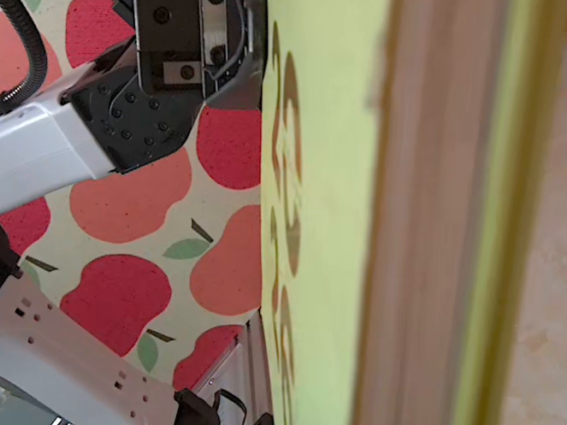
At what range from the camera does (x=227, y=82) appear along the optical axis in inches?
7.87

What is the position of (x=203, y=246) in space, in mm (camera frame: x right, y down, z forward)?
(-118, 44, 873)

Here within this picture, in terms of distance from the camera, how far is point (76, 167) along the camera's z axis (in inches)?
12.76

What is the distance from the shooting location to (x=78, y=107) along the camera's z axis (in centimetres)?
30.5

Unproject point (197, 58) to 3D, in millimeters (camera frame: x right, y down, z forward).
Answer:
(-32, -55, 217)

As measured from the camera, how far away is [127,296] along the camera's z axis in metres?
0.897

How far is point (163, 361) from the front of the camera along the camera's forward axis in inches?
37.55

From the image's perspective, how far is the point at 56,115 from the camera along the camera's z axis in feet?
1.008

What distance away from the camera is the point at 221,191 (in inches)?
33.00

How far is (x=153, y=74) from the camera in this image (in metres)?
0.221

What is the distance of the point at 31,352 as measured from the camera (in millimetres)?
470
